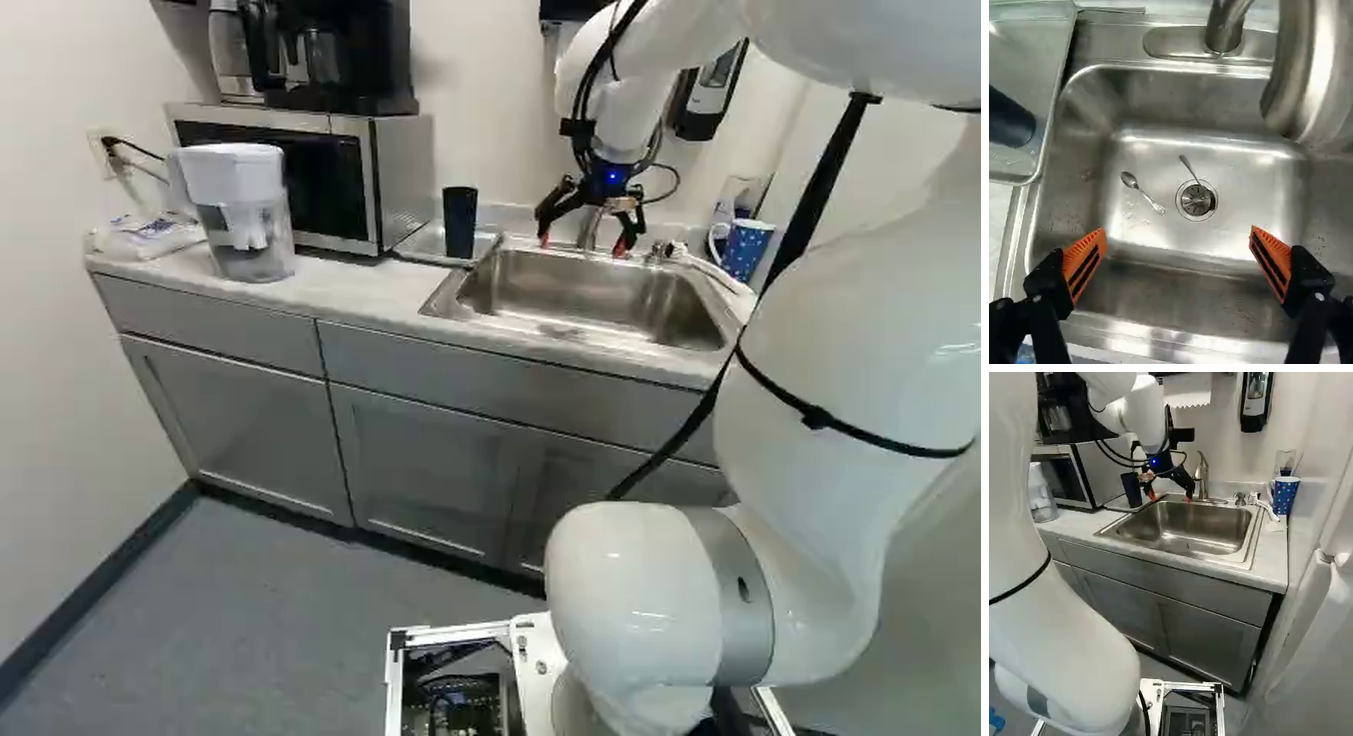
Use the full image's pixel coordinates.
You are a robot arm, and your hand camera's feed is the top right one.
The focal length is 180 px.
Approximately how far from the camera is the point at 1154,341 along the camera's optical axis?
0.848 feet

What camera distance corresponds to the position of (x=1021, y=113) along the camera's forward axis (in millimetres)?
289

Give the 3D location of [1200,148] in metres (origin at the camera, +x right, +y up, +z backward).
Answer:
(0.081, 0.090, -0.506)

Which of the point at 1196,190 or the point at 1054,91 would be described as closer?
the point at 1054,91

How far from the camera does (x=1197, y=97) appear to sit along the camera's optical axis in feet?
1.221

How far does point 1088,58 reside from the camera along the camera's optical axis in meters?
0.329

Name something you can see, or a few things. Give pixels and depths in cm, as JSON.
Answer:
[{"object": "steel sink", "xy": [1184, 250], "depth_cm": 48.3}, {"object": "tray", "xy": [1002, 44], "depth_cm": 34.8}, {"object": "drain", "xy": [1193, 214], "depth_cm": 49.6}]

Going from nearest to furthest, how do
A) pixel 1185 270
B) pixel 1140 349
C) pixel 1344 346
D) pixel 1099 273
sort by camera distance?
pixel 1344 346 < pixel 1140 349 < pixel 1099 273 < pixel 1185 270

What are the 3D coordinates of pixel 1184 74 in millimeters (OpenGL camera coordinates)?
(24, 184, -319)

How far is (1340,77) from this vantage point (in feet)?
0.310

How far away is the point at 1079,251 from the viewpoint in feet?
0.452

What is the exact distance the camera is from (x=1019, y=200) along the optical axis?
0.304 meters

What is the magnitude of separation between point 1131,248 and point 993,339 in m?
0.422

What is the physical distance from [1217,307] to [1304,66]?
37.1cm

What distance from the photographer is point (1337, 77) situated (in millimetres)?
94

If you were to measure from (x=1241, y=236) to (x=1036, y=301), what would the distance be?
46.4 centimetres

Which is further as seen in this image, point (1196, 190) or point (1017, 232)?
point (1196, 190)

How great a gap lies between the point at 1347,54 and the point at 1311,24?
24 millimetres
